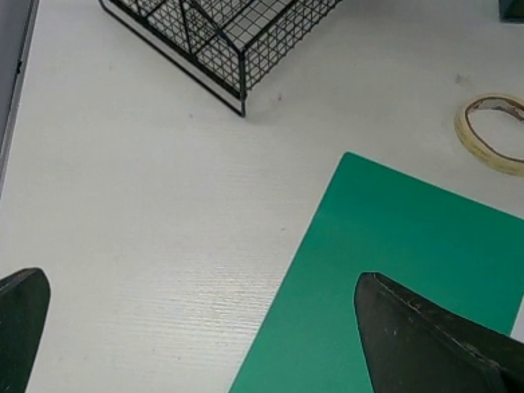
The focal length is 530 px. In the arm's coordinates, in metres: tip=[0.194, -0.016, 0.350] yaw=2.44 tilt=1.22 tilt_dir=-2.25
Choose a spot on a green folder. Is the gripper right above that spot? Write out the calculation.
Green folder: at (334, 333)
Going straight down, the gripper lands at: (244, 364)
Gap right in the picture ~ 0.082 m
Gap up in the picture ~ 0.026 m
Picture right, in the arm's axes = (cos(yaw), sin(yaw)) = (cos(2.44), sin(2.44)) = (-0.764, 0.645)
Picture up, in the arm's axes = (-sin(yaw), cos(yaw)) = (-0.645, -0.764)
Move = gap right * picture right + gap up * picture up = 0.082 * (-0.764, 0.645) + 0.026 * (-0.645, -0.764) = (-0.079, 0.033) m
Goal = tip + move = (0.194, -0.016) + (-0.079, 0.033) = (0.115, 0.017) m
Length of the move = sqrt((-0.079)**2 + 0.033**2) = 0.086 m
Lined up (within 0.02 m)? 0.086 >= 0.02, so no
